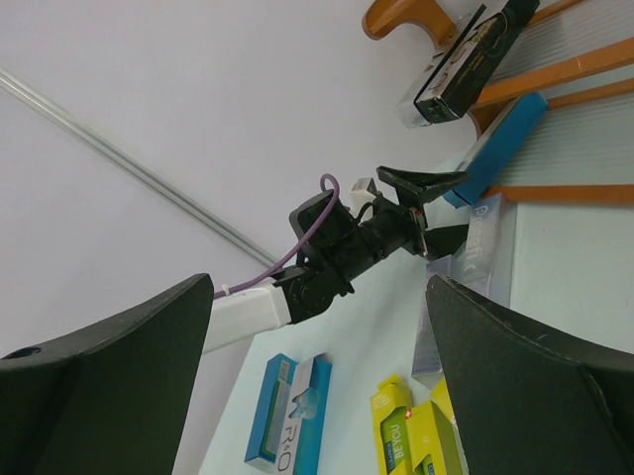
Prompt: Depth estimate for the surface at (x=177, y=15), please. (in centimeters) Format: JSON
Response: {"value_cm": 67.5}

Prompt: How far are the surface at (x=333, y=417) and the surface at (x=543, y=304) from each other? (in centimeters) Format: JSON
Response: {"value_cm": 33.0}

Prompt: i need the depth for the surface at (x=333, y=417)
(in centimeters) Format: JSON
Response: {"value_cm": 56.3}

